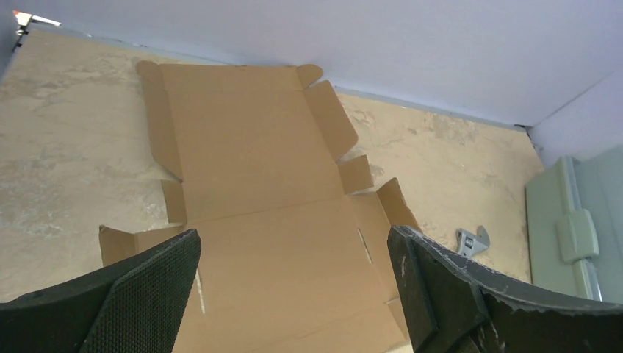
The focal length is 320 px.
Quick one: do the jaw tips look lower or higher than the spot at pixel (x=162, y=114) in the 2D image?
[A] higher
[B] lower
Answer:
B
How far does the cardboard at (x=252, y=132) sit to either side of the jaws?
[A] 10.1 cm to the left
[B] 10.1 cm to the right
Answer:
A
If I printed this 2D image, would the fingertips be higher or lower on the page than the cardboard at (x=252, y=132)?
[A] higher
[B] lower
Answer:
B
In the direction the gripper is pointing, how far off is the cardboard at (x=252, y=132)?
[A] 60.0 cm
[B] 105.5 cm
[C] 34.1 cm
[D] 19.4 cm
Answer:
C
